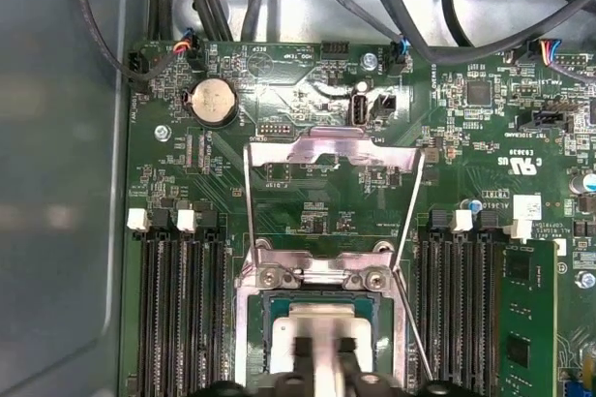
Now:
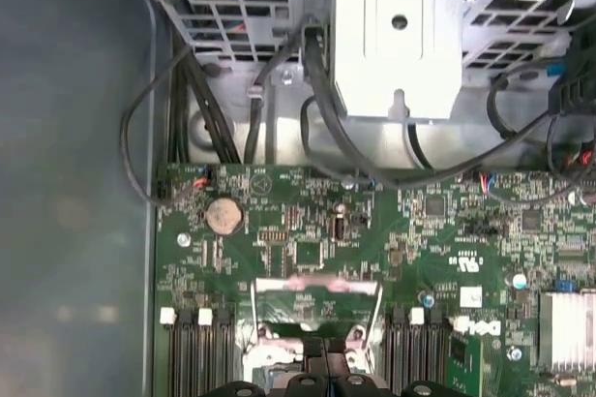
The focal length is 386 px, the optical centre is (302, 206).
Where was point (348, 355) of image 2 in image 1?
[372, 276]
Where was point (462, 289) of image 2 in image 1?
[516, 197]
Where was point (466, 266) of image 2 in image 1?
[520, 168]
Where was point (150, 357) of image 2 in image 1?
[118, 281]
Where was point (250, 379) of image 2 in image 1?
[244, 310]
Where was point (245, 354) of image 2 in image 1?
[238, 277]
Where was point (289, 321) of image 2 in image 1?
[296, 236]
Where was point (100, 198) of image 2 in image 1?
[37, 21]
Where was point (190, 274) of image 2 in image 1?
[170, 177]
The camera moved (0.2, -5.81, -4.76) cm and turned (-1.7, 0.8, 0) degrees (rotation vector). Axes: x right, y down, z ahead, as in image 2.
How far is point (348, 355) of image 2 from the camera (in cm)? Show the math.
In image 1: (372, 276)
Lens distortion: small
With the camera's turn undone = (372, 276) rotated by (1.7, -0.8, 0) degrees = (366, 264)
Parallax in y = 264 - 355 = -91 px
Pixels from centre = 264 - 206 = 58 px
Depth = (focal length * move down - pixels from centre * move ahead) / parallax = (386 * (-5.81) - 58 * (-4.76)) / (-91) = (-2242.66 - (-276.08)) / (-91) = -1966.58 / (-91) = 21.6 cm
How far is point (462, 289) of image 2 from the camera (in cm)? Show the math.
In image 1: (516, 197)
Lens distortion: small
With the camera's turn undone = (516, 197) rotated by (1.7, -0.8, 0) degrees = (509, 186)
Parallax in y = 186 - 289 = -103 px
Pixels from centre = 186 - 206 = -20 px
Depth = (focal length * move down - pixels from centre * move ahead) / parallax = (386 * (-5.81) - (-20) * (-4.76)) / (-103) = (-2242.66 - 95.2) / (-103) = -2337.86 / (-103) = 22.7 cm
